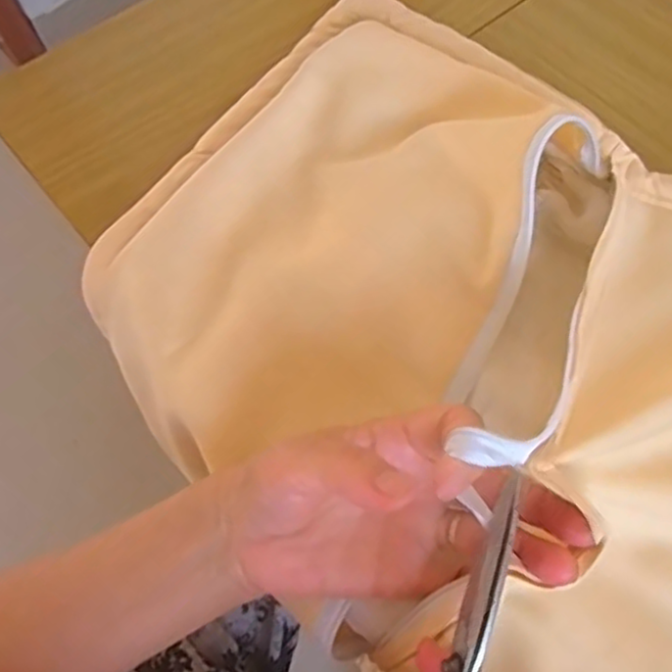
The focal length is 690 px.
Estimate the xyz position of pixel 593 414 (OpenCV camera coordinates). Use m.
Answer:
(0.098, 0.030, 0.259)

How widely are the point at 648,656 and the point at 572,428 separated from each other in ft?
0.34

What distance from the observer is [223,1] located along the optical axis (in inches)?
18.74

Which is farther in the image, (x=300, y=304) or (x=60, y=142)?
(x=60, y=142)

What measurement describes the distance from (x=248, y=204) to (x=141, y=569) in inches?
7.51

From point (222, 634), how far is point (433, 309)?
1.104ft

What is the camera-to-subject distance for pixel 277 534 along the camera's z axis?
280mm

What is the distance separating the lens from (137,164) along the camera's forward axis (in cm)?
41.8

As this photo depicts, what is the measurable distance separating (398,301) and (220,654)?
342mm

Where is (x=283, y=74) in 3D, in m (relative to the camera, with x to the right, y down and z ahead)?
(-0.032, -0.162, 0.425)

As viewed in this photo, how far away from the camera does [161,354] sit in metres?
0.35

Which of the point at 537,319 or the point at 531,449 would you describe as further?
the point at 537,319

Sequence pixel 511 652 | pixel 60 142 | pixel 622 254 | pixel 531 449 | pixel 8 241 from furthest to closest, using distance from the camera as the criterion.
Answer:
pixel 8 241, pixel 60 142, pixel 622 254, pixel 511 652, pixel 531 449

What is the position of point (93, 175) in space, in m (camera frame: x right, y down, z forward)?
(-0.143, -0.096, 0.420)

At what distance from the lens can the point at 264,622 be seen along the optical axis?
0.59 m

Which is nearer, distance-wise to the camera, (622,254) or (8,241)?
(622,254)

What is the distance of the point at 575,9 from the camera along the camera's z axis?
449 mm

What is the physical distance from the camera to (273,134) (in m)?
0.40

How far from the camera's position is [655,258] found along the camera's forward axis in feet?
1.05

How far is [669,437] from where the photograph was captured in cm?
27.4

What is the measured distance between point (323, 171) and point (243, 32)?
14.6 cm

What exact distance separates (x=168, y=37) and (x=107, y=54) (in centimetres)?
4.1

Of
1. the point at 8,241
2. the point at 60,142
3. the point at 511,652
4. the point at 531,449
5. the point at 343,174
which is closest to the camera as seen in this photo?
the point at 531,449
